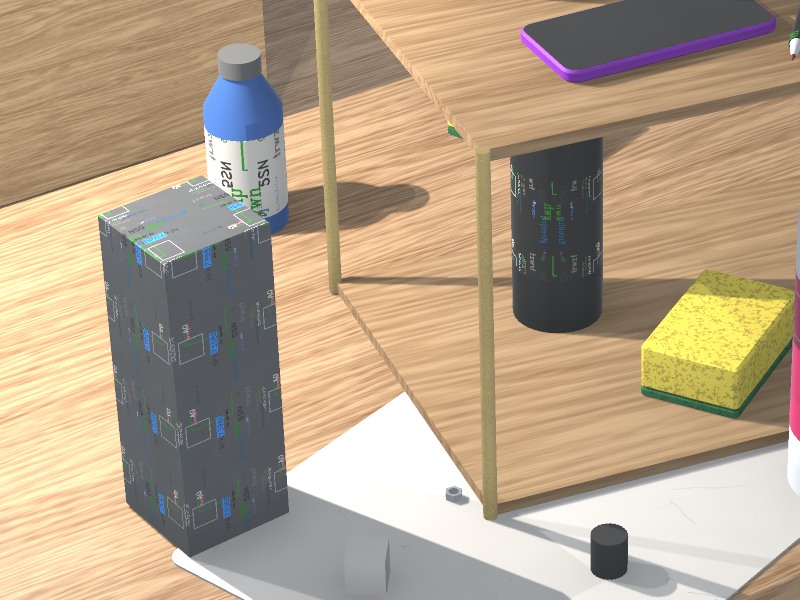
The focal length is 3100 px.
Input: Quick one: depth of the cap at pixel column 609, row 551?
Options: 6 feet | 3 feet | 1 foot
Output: 6 feet
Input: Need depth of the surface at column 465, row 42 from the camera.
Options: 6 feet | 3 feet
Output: 6 feet
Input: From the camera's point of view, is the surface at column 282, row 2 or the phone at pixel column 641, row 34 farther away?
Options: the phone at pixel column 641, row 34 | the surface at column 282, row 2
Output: the surface at column 282, row 2
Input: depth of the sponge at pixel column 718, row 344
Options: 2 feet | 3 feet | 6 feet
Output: 6 feet
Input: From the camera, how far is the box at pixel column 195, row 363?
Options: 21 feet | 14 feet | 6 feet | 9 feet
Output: 6 feet
